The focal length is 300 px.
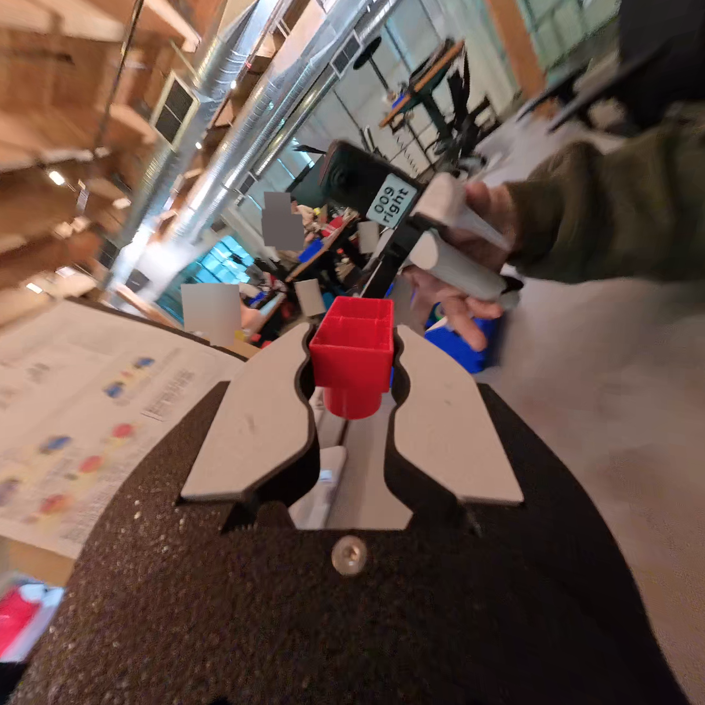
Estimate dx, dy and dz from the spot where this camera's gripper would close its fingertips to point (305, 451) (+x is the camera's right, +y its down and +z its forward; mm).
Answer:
(-11, 34, -72)

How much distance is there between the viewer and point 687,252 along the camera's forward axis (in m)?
0.25

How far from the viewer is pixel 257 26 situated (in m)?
2.83

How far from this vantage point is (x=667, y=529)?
200mm

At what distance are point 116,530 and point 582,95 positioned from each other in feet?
3.83

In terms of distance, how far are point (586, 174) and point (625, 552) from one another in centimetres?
29.3

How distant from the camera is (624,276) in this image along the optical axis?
0.28 metres

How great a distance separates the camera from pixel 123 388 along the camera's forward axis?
386 mm

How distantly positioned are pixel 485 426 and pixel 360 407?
59 mm

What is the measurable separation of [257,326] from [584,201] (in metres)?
2.16

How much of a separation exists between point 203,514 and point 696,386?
36.2 cm

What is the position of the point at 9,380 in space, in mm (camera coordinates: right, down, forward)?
(-416, 34, 358)

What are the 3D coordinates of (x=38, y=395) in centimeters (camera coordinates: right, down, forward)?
(-37.5, 5.1, 35.4)

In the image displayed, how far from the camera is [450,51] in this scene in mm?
2091

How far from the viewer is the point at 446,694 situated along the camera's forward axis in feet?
0.12

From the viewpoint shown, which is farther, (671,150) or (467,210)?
(671,150)

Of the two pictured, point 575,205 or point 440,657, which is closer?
point 440,657

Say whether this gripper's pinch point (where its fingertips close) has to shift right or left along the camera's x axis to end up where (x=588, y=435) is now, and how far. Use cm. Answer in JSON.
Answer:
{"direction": "right", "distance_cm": 21.6}

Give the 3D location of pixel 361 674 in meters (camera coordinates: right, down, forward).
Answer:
(0.001, 0.041, 0.038)

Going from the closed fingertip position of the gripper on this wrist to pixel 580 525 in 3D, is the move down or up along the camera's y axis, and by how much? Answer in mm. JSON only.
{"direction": "down", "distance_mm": 44}

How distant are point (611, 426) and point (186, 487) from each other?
33.6 centimetres

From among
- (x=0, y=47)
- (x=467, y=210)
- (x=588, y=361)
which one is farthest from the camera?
(x=0, y=47)

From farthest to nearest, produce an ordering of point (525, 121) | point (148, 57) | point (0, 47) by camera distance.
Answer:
point (148, 57) → point (0, 47) → point (525, 121)

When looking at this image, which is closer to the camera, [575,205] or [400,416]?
[400,416]

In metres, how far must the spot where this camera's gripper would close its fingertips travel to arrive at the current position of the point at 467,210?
0.09

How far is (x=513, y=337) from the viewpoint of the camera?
0.42 m

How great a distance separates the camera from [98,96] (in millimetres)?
3289
